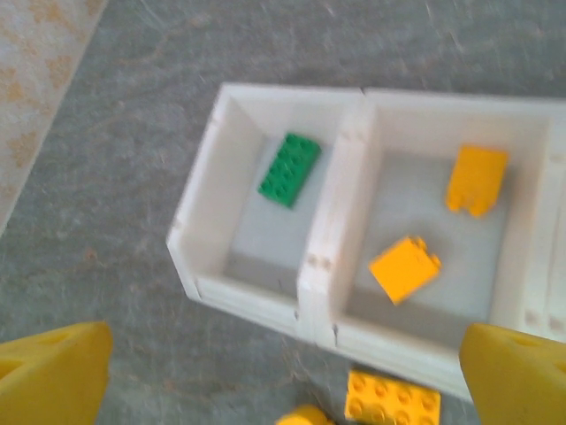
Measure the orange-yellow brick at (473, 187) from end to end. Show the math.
Actual size ~ 4.5 cm
Edge pixels: (467, 210), (484, 149)
Size in the image = sqrt((484 - 467)**2 + (210 - 149)**2) = 63 px
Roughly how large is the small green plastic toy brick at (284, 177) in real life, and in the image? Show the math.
Actual size ~ 6.3 cm
Edge pixels: (273, 200), (306, 138)
Size in the image = sqrt((306 - 273)**2 + (200 - 138)**2) = 70 px
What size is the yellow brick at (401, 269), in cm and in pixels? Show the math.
Actual size ~ 3.9 cm
Edge pixels: (381, 285), (427, 251)
Size in the image = sqrt((427 - 381)**2 + (285 - 251)**2) = 57 px
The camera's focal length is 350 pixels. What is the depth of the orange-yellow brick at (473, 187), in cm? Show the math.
Distance = focal length * actual size / size in the image = 350 * 4.5 / 63 = 25.0 cm
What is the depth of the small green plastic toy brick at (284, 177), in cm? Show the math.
Distance = focal length * actual size / size in the image = 350 * 6.3 / 70 = 31.5 cm
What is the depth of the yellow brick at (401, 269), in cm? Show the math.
Distance = focal length * actual size / size in the image = 350 * 3.9 / 57 = 23.9 cm
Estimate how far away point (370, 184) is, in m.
0.266
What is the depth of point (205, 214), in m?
0.287
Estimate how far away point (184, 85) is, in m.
0.418
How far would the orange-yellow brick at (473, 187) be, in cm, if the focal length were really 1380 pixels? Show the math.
Distance = focal length * actual size / size in the image = 1380 * 4.5 / 63 = 98.6 cm
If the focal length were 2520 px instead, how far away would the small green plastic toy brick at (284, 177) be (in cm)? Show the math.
Distance = focal length * actual size / size in the image = 2520 * 6.3 / 70 = 226.8 cm
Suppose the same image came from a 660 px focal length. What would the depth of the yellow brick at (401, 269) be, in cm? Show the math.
Distance = focal length * actual size / size in the image = 660 * 3.9 / 57 = 45.2 cm
